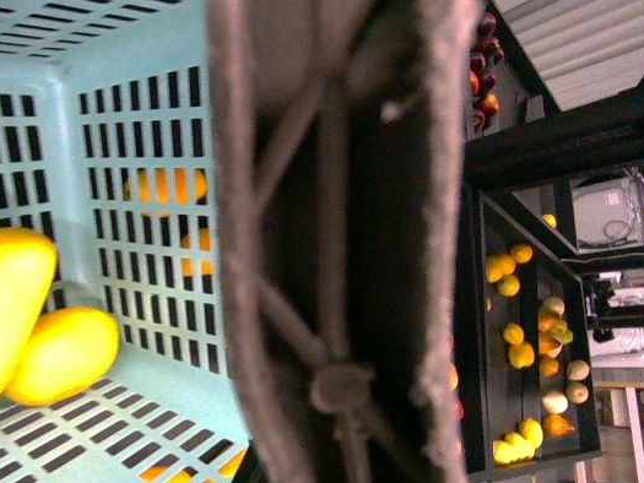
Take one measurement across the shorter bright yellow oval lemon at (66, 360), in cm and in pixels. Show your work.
Actual span ≈ 6.1 cm
Endpoints: (45, 405), (91, 308)
Span in pixels = √((91 - 45)² + (405 - 308)²) = 107 px
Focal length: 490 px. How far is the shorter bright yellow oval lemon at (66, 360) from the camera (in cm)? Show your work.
Distance from the camera = focal length · actual span / span in pixels = 490 · 6.1 / 107 = 27.9 cm
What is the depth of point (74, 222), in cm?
31.9
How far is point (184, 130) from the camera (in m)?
0.264
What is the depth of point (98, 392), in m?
0.306
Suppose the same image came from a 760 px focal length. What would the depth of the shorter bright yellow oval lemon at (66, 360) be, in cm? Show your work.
Distance from the camera = focal length · actual span / span in pixels = 760 · 6.1 / 107 = 43.3 cm
